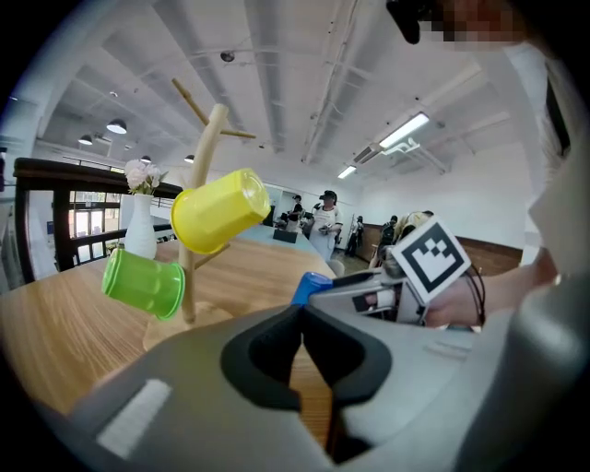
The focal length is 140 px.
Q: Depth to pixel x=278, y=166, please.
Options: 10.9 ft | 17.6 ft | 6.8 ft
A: 17.6 ft
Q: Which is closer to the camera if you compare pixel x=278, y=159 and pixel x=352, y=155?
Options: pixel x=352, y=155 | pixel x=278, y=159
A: pixel x=352, y=155
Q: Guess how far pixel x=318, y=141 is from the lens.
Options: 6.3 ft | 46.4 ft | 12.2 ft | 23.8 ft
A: 12.2 ft
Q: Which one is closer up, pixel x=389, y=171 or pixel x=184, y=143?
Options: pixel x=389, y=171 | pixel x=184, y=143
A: pixel x=389, y=171
